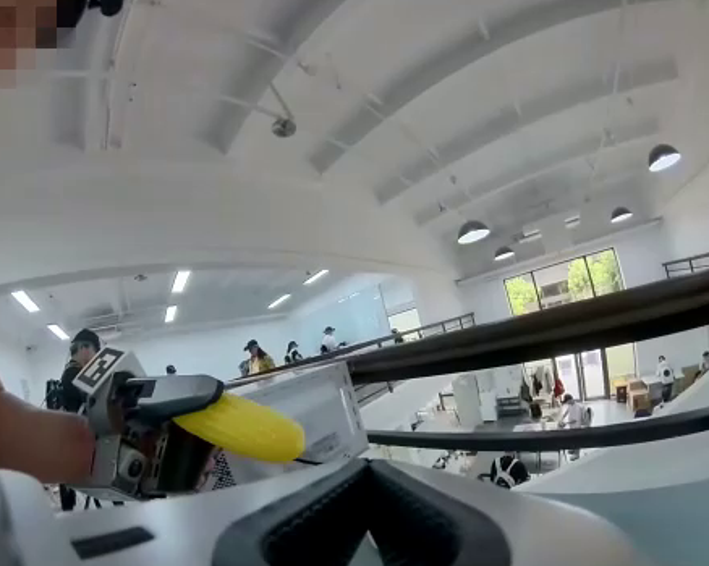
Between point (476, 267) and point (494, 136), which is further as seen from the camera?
point (476, 267)

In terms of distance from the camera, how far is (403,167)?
415.7 cm

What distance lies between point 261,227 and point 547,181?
18.987 feet

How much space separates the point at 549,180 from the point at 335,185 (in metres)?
4.581

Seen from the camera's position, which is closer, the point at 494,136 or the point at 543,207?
the point at 494,136

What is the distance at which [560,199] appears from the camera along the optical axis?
495.6 cm

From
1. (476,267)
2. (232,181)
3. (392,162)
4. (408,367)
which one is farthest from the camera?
(476,267)

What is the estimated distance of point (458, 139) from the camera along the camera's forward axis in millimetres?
3626

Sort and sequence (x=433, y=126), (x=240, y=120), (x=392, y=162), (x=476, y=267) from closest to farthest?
(x=240, y=120) < (x=433, y=126) < (x=392, y=162) < (x=476, y=267)

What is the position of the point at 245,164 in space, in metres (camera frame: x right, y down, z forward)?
(-1.318, -1.475, 2.837)

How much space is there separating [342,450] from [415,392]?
3720 mm

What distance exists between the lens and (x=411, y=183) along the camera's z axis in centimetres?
426.8

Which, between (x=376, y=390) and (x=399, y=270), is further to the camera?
(x=399, y=270)

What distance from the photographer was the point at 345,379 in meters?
0.555

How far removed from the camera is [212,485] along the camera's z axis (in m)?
0.271

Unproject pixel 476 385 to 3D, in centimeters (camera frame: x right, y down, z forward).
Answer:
(378.3, 307.3, 651.8)

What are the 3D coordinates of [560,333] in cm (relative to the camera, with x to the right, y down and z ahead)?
(30.0, 6.2, 28.1)

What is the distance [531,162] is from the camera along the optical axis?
4012mm

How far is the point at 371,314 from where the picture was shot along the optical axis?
220.60 inches

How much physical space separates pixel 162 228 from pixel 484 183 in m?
5.365

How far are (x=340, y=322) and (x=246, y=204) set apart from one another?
3.869 meters

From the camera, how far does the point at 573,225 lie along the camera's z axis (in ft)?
15.155

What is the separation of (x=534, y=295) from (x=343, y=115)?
621.0 cm
